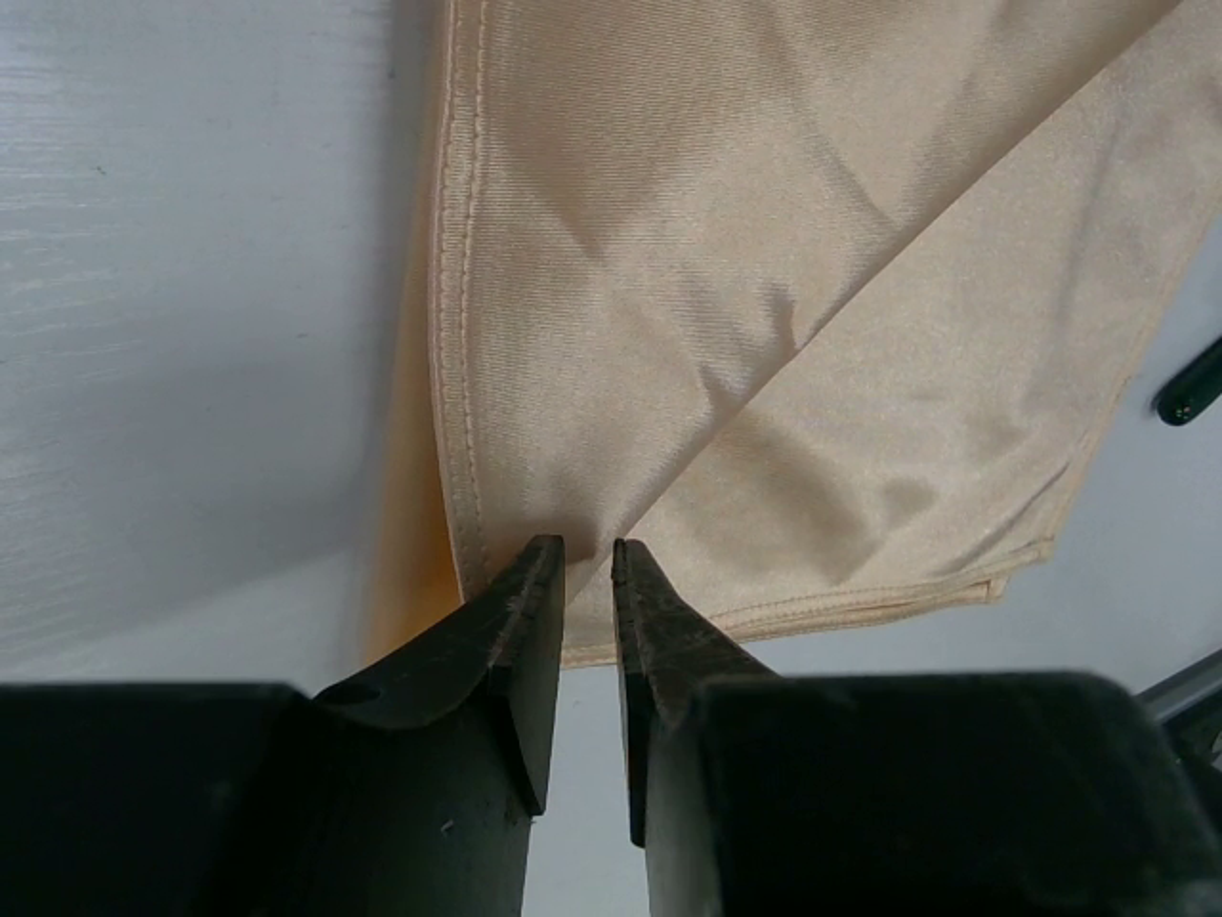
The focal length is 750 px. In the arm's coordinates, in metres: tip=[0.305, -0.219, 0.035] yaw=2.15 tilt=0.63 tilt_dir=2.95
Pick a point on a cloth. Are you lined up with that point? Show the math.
Cloth: pixel (799, 281)
Where the gripper would land, going straight down: (553, 513)
Gap right in the image: about 0.060 m
Gap up in the image: about 0.044 m
Image right, in the arm's axes = (cos(yaw), sin(yaw)) = (cos(2.15), sin(2.15)) = (-0.547, 0.837)
Image up, in the arm's axes = (-sin(yaw), cos(yaw)) = (-0.837, -0.547)
Move = gap right * image right + gap up * image up = 0.060 * (-0.547, 0.837) + 0.044 * (-0.837, -0.547) = (-0.070, 0.026) m
Target = tip + move = (0.305, -0.219) + (-0.070, 0.026) = (0.235, -0.193) m
Distance to move = sqrt((-0.070)^2 + 0.026^2) = 0.075 m
Lined up (within 0.02 m)? 0.075 >= 0.02, so no
